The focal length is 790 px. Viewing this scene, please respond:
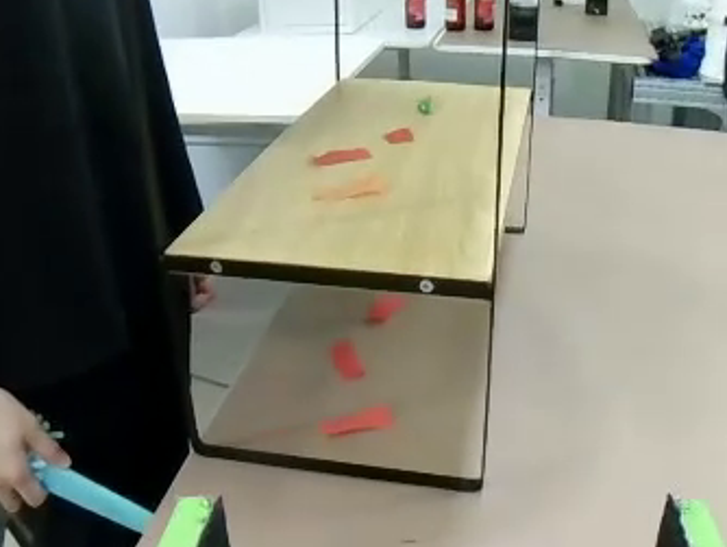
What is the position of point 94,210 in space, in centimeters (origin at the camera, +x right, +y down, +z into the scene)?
(-24.6, -5.8, 69.3)

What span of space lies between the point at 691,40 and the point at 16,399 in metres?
2.080

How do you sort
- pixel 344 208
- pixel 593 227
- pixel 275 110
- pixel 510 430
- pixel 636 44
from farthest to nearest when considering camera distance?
pixel 636 44 → pixel 275 110 → pixel 593 227 → pixel 510 430 → pixel 344 208

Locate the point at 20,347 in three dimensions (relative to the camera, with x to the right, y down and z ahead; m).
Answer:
(-0.313, 0.066, 0.672)

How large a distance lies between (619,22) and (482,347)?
6.643ft

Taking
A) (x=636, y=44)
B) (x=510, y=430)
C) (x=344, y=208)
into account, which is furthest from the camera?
(x=636, y=44)

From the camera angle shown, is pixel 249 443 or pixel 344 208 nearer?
pixel 344 208

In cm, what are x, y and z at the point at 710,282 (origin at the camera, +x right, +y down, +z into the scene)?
(34.9, 0.8, 74.3)

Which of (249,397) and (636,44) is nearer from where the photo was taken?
(249,397)

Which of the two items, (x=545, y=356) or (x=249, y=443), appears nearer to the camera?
(x=249, y=443)

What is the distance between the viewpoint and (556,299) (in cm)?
72.0

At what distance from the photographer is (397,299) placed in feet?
2.409

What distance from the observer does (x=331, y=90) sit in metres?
0.760

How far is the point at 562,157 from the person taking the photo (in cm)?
104.1

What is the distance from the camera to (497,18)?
2.231 meters

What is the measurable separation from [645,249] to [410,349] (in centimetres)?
31.3

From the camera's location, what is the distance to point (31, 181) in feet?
2.084

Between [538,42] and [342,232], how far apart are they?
71.16 inches

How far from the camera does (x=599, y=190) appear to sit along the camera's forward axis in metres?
0.941

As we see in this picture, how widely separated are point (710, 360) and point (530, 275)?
20.6 centimetres

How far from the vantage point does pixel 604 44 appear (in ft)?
6.893

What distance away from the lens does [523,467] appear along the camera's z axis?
0.528 m

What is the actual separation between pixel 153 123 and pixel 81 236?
151mm
